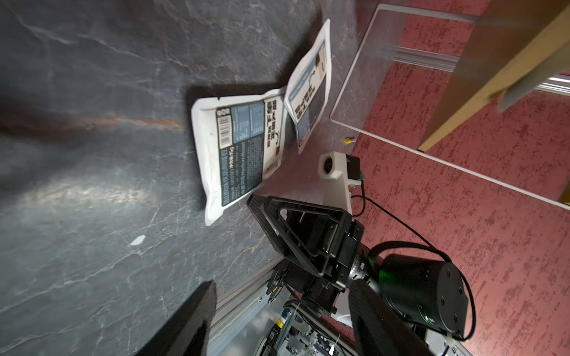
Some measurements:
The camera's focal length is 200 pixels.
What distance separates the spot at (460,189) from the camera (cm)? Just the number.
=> 67.2
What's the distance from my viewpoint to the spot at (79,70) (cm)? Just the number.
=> 8.0
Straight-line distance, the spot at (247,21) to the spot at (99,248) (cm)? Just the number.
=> 16.2
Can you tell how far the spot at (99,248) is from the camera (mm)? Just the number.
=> 114
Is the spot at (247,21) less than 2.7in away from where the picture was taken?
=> no
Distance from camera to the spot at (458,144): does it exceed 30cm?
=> yes
